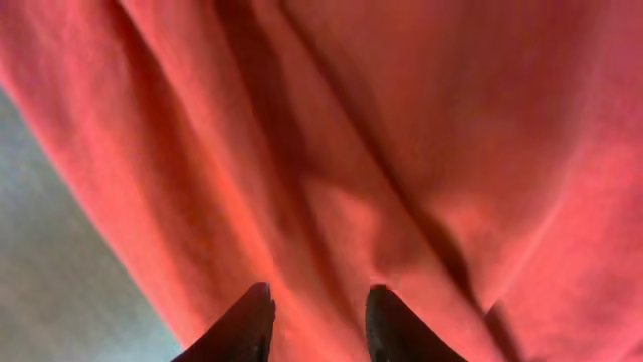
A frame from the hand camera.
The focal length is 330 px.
Is pixel (x=485, y=16) in front of pixel (x=26, y=105), as seen from the camera?
Answer: Yes
Pixel (x=38, y=283) or pixel (x=386, y=299): which one is nearer the camera?
Answer: Pixel (x=386, y=299)
Compare the depth of pixel (x=256, y=317) and pixel (x=37, y=185). Which is farther?
Answer: Pixel (x=37, y=185)
From pixel (x=37, y=185), how far is pixel (x=26, y=105)?
Answer: Approx. 33 mm
What depth does the camera see pixel (x=420, y=15) at?
Answer: Approx. 103 mm
